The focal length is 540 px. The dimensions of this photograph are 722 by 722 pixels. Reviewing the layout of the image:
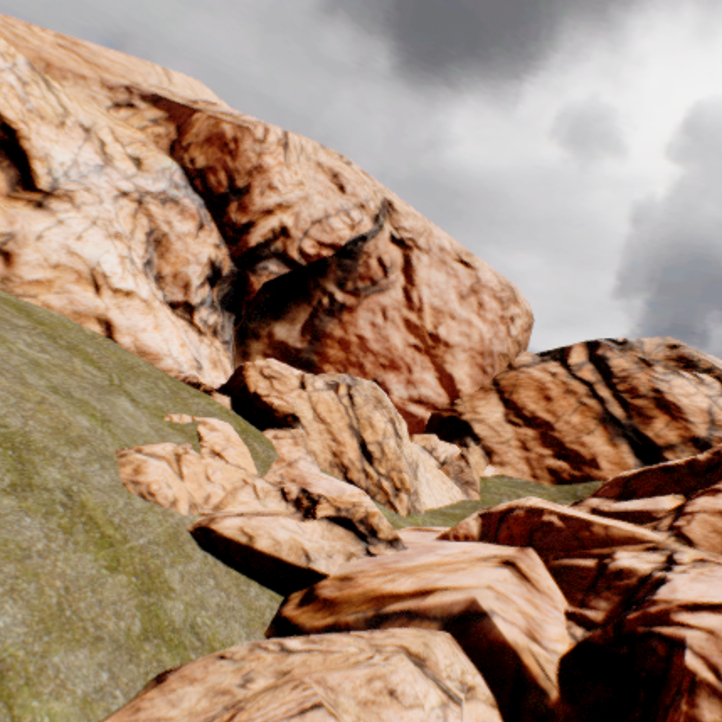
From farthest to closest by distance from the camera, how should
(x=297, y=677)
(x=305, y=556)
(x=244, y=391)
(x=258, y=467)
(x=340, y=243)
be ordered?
(x=340, y=243) → (x=244, y=391) → (x=258, y=467) → (x=305, y=556) → (x=297, y=677)

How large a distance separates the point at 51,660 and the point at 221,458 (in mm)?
8439

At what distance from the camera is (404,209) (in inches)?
1498

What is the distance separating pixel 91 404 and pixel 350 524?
7483 mm

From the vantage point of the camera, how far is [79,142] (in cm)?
2577

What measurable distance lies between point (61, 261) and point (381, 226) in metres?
19.4

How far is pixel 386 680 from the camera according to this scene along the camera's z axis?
673 centimetres

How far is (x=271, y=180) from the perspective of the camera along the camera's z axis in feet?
100

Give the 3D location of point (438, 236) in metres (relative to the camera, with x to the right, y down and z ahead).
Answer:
(5.58, -8.77, 38.66)

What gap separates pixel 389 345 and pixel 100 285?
17699 millimetres

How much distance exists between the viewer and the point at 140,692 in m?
7.81

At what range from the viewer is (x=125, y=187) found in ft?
88.4

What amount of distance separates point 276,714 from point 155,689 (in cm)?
275

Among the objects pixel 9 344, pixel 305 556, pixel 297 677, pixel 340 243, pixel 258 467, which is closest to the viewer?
pixel 297 677

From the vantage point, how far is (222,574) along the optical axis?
36.4ft

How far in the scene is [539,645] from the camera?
29.7 feet

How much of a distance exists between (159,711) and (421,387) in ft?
96.8

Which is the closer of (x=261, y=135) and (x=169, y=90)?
(x=261, y=135)

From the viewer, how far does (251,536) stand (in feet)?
38.3

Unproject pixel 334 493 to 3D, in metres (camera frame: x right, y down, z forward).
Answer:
(-0.73, 3.74, 14.88)

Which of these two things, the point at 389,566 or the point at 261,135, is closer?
the point at 389,566

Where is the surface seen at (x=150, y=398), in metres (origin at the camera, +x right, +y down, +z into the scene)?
(-6.71, 1.23, 17.47)

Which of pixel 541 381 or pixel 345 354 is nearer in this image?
pixel 345 354
